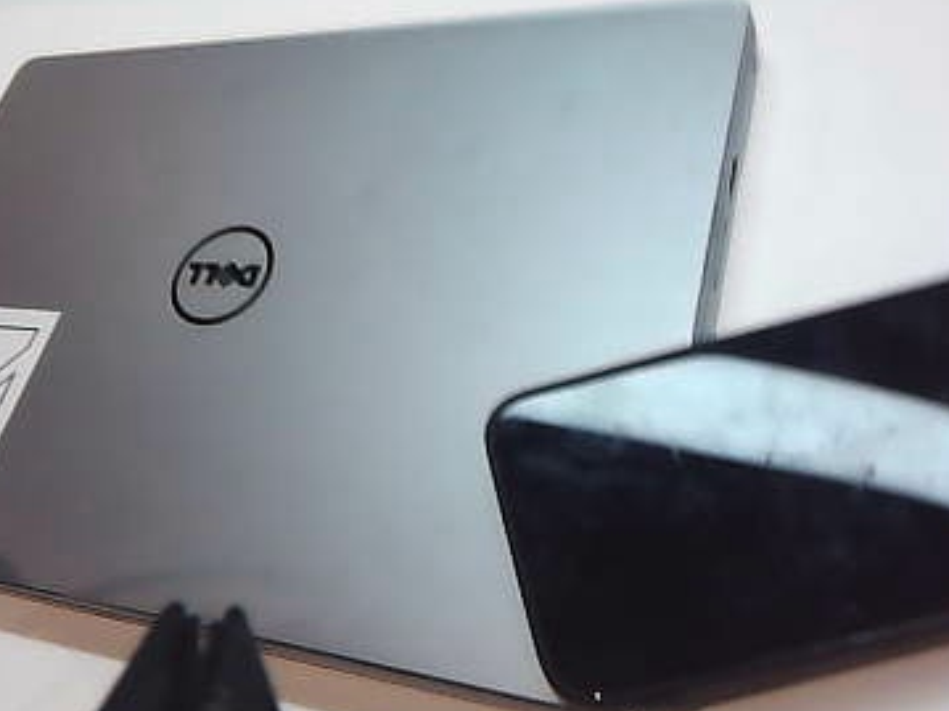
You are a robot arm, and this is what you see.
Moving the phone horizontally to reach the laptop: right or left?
left
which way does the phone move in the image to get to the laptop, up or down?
up
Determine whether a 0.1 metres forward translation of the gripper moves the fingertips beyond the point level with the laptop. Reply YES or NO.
NO
